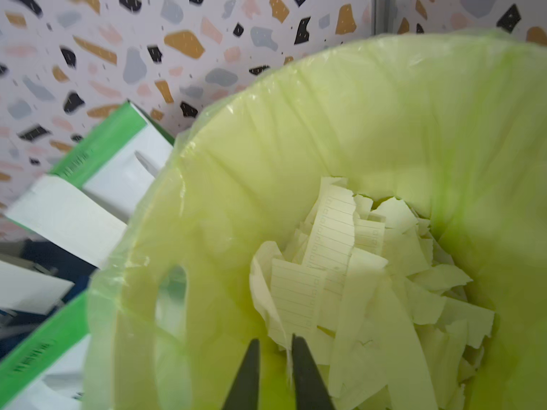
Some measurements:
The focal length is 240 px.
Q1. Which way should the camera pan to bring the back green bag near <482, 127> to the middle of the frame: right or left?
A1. right

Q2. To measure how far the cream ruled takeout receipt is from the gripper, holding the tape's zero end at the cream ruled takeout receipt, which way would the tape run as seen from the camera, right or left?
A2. left

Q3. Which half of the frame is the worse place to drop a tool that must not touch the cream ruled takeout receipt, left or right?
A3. right

